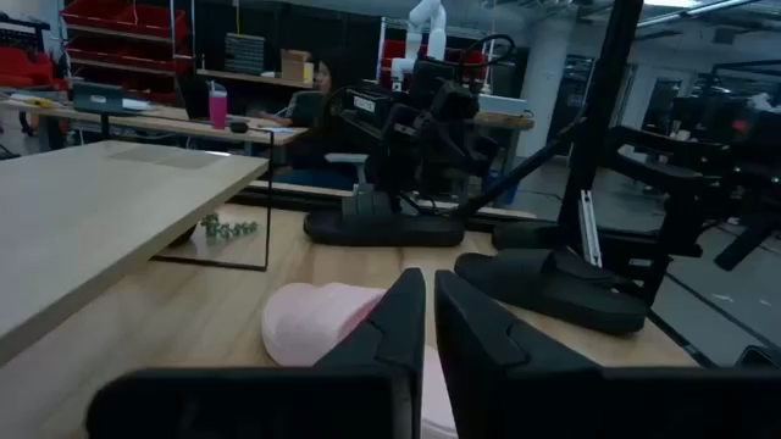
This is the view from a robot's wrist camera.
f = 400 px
The forward distance from the fingertips along the tool axis to the pink slide at pixel x=313, y=315 is 216 mm.
In its own frame, the gripper should go toward the pink slide at pixel x=313, y=315 by 85 mm to the left and 149 mm down.
